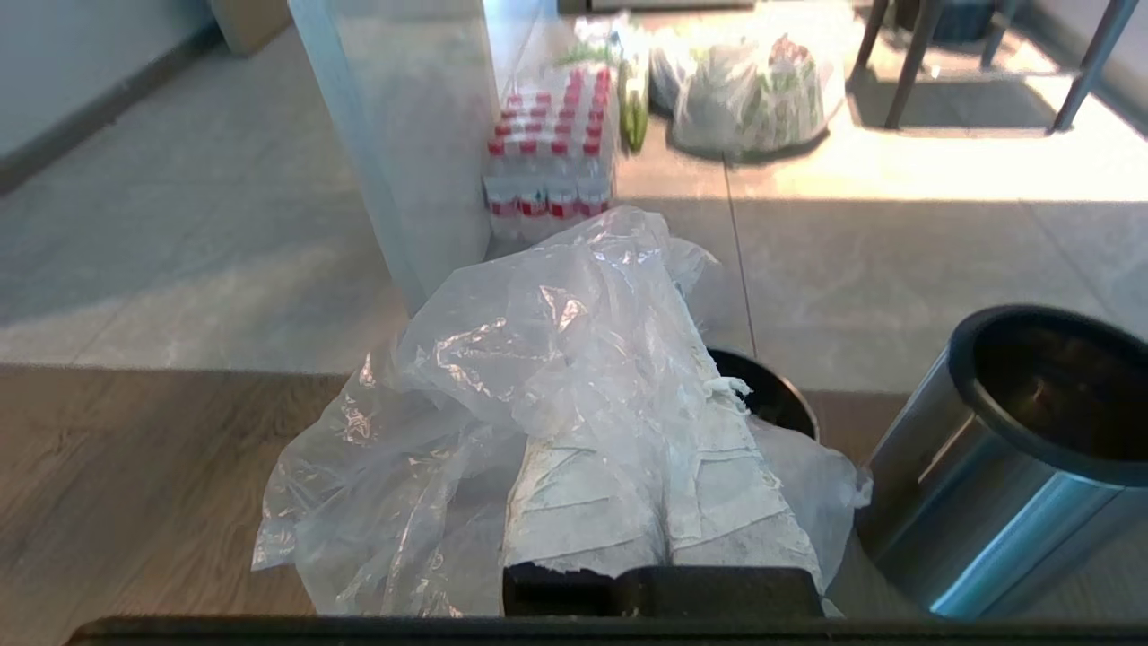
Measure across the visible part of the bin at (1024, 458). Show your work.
True span ≈ 36.9 cm
Edge pixels: (924, 608), (1112, 328)
Span in the image = √((1112 - 924)² + (608 - 328)²) = 337 px
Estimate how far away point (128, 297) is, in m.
1.18
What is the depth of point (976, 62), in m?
1.73
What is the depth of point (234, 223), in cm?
134.5
